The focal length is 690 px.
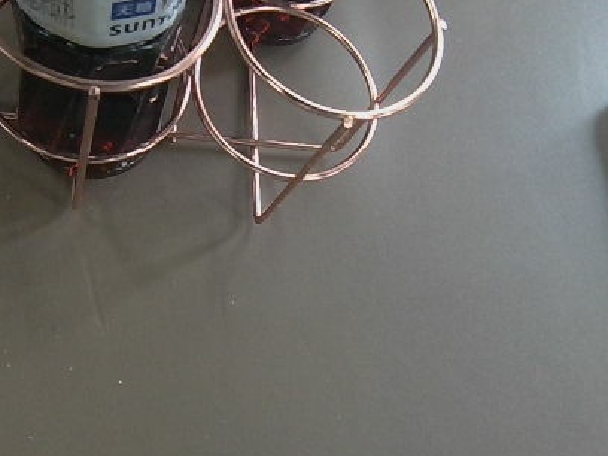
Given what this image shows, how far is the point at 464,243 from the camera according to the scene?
0.389 meters

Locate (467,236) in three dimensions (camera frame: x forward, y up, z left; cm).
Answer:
(39.2, -0.5, -9.0)

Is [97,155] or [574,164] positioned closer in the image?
[97,155]

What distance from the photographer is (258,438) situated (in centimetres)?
31.6

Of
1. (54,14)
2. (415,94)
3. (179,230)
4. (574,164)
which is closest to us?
(54,14)

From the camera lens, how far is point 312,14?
0.330 m

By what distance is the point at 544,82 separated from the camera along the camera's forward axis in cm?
44.8

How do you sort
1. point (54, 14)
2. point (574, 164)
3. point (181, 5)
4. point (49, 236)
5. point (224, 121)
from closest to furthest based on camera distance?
point (54, 14), point (181, 5), point (49, 236), point (224, 121), point (574, 164)

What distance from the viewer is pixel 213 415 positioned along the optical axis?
0.312 meters

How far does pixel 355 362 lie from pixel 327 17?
199mm

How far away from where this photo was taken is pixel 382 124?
1.297 feet

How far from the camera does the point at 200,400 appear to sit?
31.2cm

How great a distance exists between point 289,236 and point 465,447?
13.8 centimetres

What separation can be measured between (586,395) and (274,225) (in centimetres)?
19.5

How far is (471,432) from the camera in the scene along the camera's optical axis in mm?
355

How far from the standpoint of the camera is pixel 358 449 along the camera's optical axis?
331 millimetres

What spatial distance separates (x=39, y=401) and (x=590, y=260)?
0.313 metres

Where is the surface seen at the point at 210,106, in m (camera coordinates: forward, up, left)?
(0.360, 0.063, 0.049)

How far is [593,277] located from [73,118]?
1.002 feet

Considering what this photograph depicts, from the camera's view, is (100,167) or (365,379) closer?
(100,167)

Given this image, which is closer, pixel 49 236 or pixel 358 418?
pixel 49 236

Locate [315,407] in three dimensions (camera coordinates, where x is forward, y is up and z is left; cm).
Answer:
(33.0, -8.6, -0.5)

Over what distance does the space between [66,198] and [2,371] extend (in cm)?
8.3
